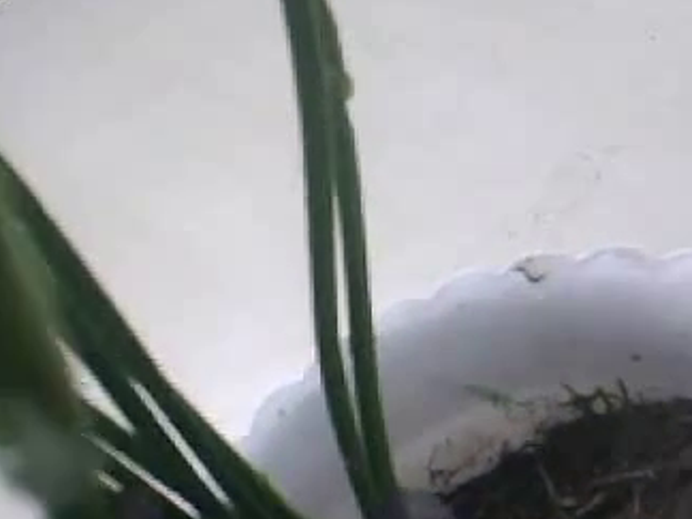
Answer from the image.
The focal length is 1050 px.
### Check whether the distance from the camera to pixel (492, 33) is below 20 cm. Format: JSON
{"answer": false}

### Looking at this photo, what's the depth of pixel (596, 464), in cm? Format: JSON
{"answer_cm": 16.3}

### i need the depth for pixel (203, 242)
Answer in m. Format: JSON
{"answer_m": 0.397}

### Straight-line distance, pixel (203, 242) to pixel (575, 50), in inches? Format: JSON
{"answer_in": 5.9}

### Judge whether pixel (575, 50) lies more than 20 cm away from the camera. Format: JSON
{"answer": true}

